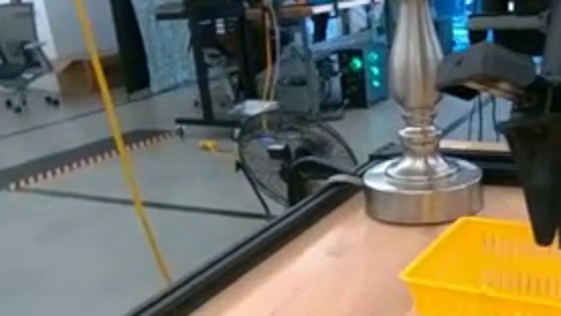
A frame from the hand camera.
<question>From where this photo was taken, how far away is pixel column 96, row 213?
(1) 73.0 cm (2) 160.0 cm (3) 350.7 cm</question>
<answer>(3)</answer>
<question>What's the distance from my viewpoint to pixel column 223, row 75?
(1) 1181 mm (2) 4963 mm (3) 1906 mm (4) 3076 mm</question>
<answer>(2)</answer>
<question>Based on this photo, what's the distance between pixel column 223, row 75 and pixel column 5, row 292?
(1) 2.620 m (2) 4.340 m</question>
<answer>(1)</answer>
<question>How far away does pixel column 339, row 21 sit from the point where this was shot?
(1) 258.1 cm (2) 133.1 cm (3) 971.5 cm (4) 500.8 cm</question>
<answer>(4)</answer>
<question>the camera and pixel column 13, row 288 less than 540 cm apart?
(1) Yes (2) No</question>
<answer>(1)</answer>
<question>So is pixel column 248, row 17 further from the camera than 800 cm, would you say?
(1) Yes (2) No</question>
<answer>(2)</answer>
